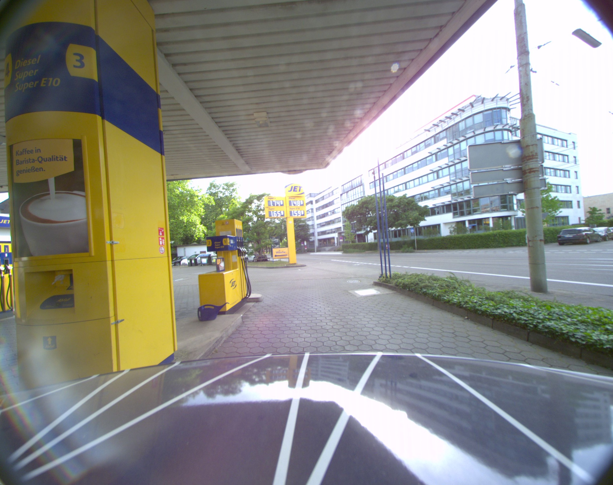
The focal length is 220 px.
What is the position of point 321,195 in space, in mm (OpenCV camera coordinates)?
(5076, -17936, 78342)

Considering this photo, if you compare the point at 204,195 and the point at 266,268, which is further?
the point at 204,195

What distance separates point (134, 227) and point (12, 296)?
3.22 ft

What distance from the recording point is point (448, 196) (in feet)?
118

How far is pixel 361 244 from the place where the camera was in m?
45.2

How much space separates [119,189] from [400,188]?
49.2 meters

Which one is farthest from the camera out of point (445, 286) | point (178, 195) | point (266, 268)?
point (178, 195)

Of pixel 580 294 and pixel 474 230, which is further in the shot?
pixel 474 230

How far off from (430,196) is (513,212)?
11.8 metres

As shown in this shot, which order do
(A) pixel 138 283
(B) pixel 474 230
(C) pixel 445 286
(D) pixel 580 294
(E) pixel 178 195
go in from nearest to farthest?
(A) pixel 138 283
(C) pixel 445 286
(D) pixel 580 294
(B) pixel 474 230
(E) pixel 178 195

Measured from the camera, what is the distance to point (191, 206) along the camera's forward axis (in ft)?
120

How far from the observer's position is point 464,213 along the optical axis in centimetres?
3643

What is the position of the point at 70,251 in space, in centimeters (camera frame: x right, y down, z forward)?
(-197, 5, 178)

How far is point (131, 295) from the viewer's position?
7.24 feet

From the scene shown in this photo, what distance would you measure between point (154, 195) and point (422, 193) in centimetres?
4519

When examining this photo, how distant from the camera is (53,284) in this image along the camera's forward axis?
1758 millimetres

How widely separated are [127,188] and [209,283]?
2762mm

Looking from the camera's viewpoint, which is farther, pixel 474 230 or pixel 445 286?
pixel 474 230

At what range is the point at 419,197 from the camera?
143ft

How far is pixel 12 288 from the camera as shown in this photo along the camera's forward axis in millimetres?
1744

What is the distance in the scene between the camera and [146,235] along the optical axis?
2464 mm

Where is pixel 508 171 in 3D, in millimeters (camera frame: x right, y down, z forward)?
(5814, -2121, 6236)

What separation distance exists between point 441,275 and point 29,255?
1317 cm
